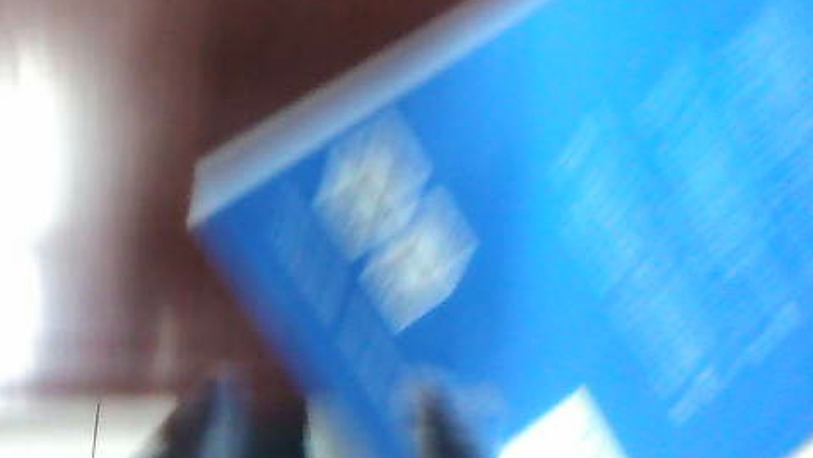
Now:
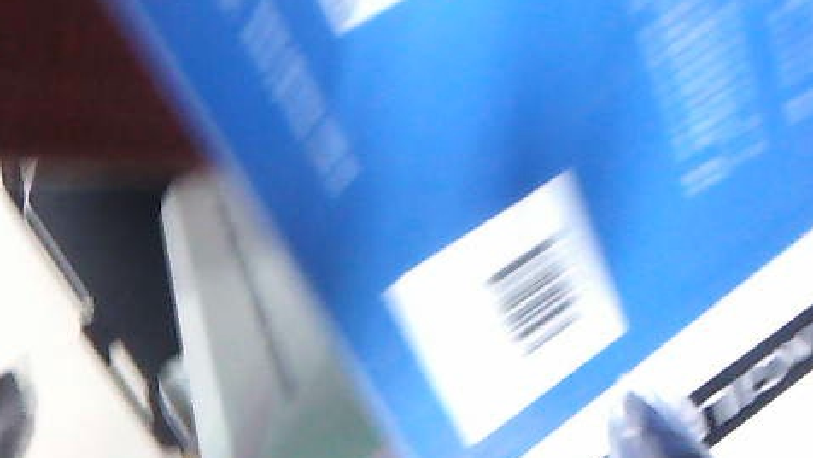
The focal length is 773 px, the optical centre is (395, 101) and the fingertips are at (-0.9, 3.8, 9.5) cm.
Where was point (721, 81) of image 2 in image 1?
[681, 337]
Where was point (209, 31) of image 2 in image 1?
[316, 341]
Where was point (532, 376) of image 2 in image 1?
out of view
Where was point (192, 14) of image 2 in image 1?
[306, 332]
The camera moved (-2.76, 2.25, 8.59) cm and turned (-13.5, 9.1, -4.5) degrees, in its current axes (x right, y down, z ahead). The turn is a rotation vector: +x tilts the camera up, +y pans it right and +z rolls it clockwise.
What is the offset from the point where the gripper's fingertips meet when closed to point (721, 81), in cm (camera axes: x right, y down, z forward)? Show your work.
Same point in image 1: (681, 337)
Lens distortion: small
Without the rotation = (681, 337) rotated by (13.5, -9.1, 4.5) degrees = (528, 157)
Parallax in x = 528 − 721 = -193 px
Pixels from centre = 528 − 395 = 133 px
Depth = (focal length × move right − pixels from centre × move ahead) ÷ parallax = (773 × (-2.76) − 133 × 8.59) ÷ (-193) = (-2133.48 − 1142.47) ÷ (-193) = -3275.95 ÷ (-193) = 17.0 cm
Right of the camera = (x − centre x) × depth ÷ focal length = (721 − 395) × 17.0 ÷ 773 = 7.2 cm
Down from the camera = (y − centre y) × depth ÷ focal length = (81 − 101) × 17.0 ÷ 773 = -0.4 cm
From the fingertips = (right, down, depth) − fingertips = (7.2, -0.4, 17.0) − (-0.9, 3.8, 9.5) = (8.1, -4.2, 7.5) cm
If I closed now, would that point be between the fingertips? no
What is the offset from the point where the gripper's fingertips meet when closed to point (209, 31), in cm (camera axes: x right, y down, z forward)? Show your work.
Same point in image 1: (316, 341)
Lens distortion: small
Without the rotation = (316, 341) rotated by (13.5, -9.1, 4.5) degrees = (183, 144)
Parallax in y = 144 − 31 = 113 px
Pixels from centre = 144 − 101 = 43 px
Depth = (focal length × move down − pixels from centre × move ahead) ÷ parallax = (773 × 2.25 − 43 × 8.59) ÷ 113 = (1739.25 − 369.37) ÷ 113 = 1369.88 ÷ 113 = 12.1 cm
Right of the camera = (x − centre x) × depth ÷ focal length = (209 − 395) × 12.1 ÷ 773 = -2.9 cm
Down from the camera = (y − centre y) × depth ÷ focal length = (31 − 101) × 12.1 ÷ 773 = -1.1 cm
From the fingertips = (right, down, depth) − fingertips = (-2.9, -1.1, 12.1) − (-0.9, 3.8, 9.5) = (-2.0, -4.9, 2.6) cm
If I closed now, would that point be between the fingertips? no
